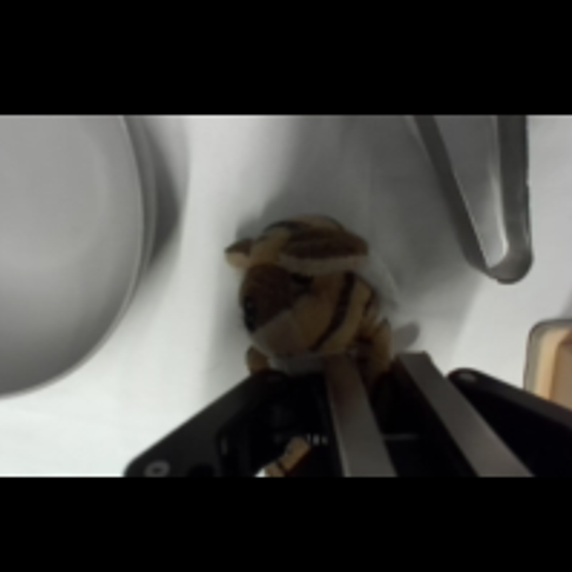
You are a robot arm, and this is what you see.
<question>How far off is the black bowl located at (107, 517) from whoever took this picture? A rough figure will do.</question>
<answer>no black bowl visible</answer>
<question>Straight-line distance, pixel (119, 283) to pixel (372, 248)? A rough figure will do.</question>
<answer>13cm</answer>
<question>Need depth of pixel (159, 265) from the camera. A rough figure will do.</question>
<answer>19cm</answer>
<question>Where in the image do you see the large grey bowl, and how far from the camera (in cm)?</question>
<answer>(41, 248), 18cm</answer>
